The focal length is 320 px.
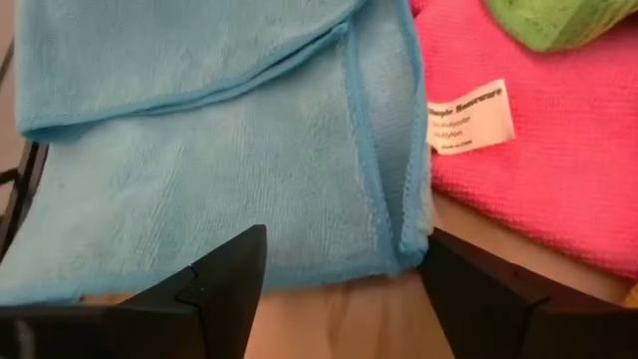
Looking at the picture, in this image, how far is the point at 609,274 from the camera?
3.67 inches

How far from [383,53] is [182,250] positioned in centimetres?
11.0

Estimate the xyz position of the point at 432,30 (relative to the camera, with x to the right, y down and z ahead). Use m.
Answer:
(0.045, -0.059, 0.126)

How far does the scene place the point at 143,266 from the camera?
126 millimetres

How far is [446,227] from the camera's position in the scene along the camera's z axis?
0.360ft

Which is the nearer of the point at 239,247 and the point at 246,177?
the point at 239,247

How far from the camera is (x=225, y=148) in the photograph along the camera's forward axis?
140mm

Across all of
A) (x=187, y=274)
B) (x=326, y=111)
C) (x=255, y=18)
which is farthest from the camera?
(x=255, y=18)

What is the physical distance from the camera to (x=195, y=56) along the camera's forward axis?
16.0cm

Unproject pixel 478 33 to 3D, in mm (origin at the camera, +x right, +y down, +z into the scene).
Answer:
(61, -56, 122)

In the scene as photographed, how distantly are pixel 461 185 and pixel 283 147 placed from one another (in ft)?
0.223

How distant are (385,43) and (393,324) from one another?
0.339 feet

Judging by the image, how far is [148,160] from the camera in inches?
5.86

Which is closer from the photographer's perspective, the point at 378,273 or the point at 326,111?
the point at 378,273

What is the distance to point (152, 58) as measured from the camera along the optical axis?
0.546 ft

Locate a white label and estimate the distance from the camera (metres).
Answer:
(469, 117), 0.109 metres

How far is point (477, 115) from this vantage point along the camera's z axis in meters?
0.108

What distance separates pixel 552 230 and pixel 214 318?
0.318ft
